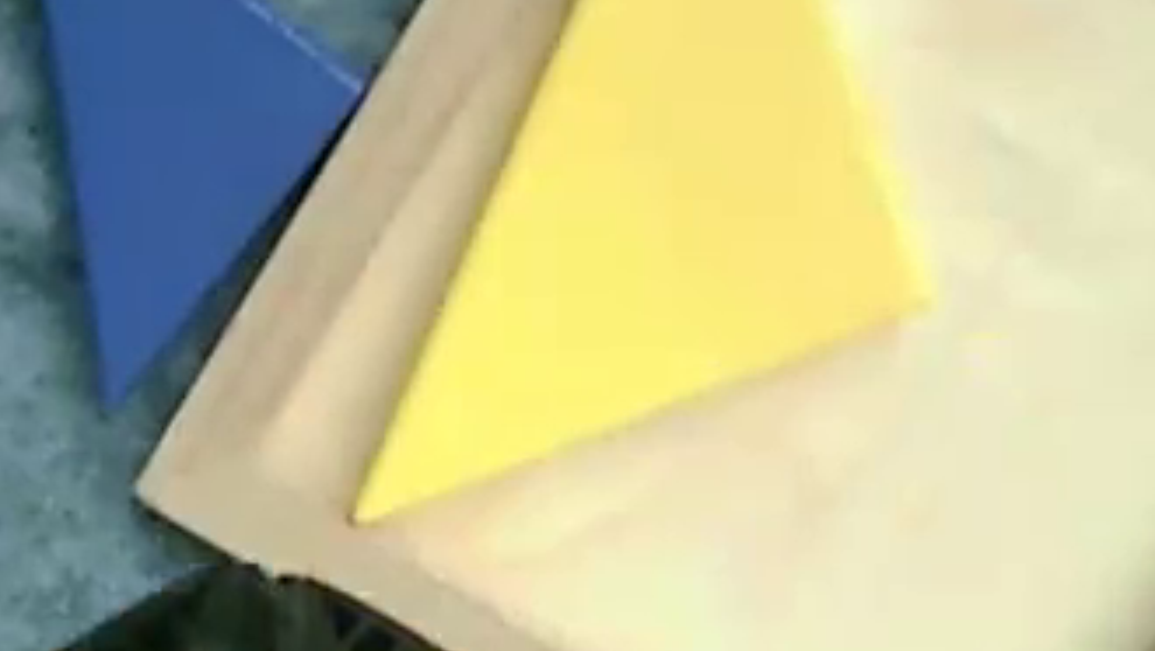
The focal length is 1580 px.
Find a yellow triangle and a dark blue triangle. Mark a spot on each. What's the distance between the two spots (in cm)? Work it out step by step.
Yellow triangle: pixel (663, 190), depth ≈ 16.9 cm
Dark blue triangle: pixel (148, 103), depth ≈ 17.0 cm
Difference in the image plane ≈ 5.6 cm
Depth difference = 17.0 - 16.9 = 0.1 cm
Total distance = √(difference in the image plane² + depth difference²) = √(5.6² + 0.1²) = 5.6 cm
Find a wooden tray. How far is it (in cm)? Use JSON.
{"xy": [418, 141], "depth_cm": 17.1}
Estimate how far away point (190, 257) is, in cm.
17.3
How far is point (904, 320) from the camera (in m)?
0.177
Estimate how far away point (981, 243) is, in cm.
17.6
